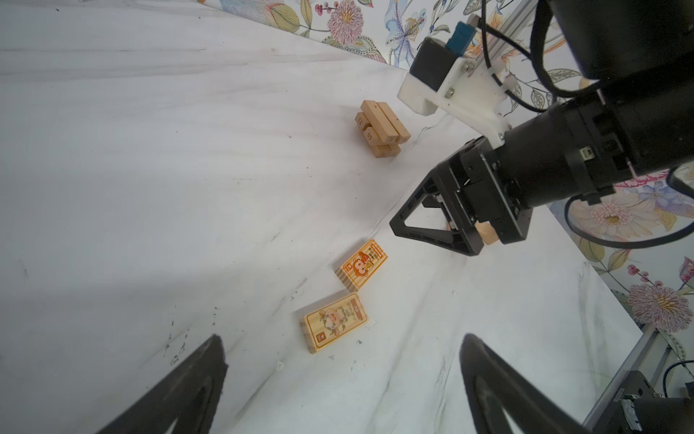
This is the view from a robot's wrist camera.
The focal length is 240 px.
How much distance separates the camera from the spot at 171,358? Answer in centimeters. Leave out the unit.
17
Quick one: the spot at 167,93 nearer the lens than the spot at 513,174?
No.
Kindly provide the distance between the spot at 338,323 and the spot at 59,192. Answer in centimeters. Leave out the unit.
25
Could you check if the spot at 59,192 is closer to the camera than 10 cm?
No.
